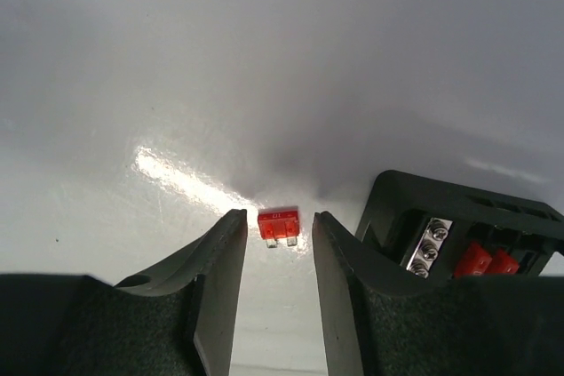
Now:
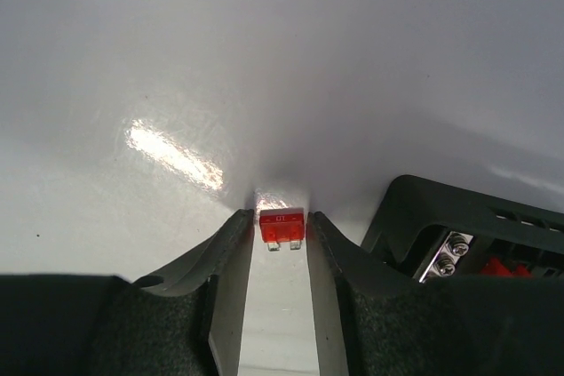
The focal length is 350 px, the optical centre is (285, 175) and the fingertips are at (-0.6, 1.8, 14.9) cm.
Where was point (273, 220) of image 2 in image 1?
[270, 218]
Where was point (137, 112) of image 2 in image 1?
[144, 122]
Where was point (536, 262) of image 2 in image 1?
[515, 246]
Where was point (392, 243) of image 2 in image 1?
[378, 232]
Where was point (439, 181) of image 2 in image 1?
[419, 175]
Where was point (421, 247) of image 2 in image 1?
[406, 235]
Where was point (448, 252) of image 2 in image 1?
[430, 238]
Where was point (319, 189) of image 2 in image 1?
[311, 187]
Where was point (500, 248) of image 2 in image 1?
[479, 233]
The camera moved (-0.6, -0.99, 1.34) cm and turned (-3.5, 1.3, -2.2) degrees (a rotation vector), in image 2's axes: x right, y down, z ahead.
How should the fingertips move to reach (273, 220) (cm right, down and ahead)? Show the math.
In image 1: (270, 218)
Lens distortion: small
Corrected for the turn = (270, 218) rotated by (3.5, -1.3, 2.2) degrees = (261, 196)
Parallax in y = 196 - 220 = -24 px
Pixels from centre = 196 - 175 = 21 px
Depth = (focal length * move down - pixels from centre * move ahead) / parallax = (350 * (-0.99) - 21 * 1.34) / (-24) = (-346.5 - 28.14) / (-24) = -374.64 / (-24) = 15.6 cm
Right of the camera = (x - centre x) * depth / focal length = (273 - 285) * 15.6 / 350 = -0.5 cm
Down from the camera = (y - centre y) * depth / focal length = (220 - 175) * 15.6 / 350 = 2.0 cm
From the fingertips = (right, down, depth) - fingertips = (-0.5, 2.0, 15.6) - (-0.6, 1.8, 14.9) = (0.1, 0.2, 0.7) cm
Would the fingertips close on that exact spot? yes
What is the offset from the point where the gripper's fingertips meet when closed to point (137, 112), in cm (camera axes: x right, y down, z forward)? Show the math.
In image 1: (144, 122)
Lens distortion: small
Corrected for the turn = (144, 122) rotated by (3.5, -1.3, 2.2) degrees = (136, 94)
Parallax in y = 94 - 112 = -18 px
Pixels from centre = 94 - 175 = -81 px
Depth = (focal length * move down - pixels from centre * move ahead) / parallax = (350 * (-0.99) - (-81) * 1.34) / (-18) = (-346.5 - (-108.54)) / (-18) = -237.96 / (-18) = 13.2 cm
Right of the camera = (x - centre x) * depth / focal length = (137 - 285) * 13.2 / 350 = -5.6 cm
Down from the camera = (y - centre y) * depth / focal length = (112 - 175) * 13.2 / 350 = -2.4 cm
From the fingertips = (right, down, depth) - fingertips = (-5.6, -2.4, 13.2) - (-0.6, 1.8, 14.9) = (-5.0, -4.2, -1.7) cm
Would the fingertips close on that exact spot? no
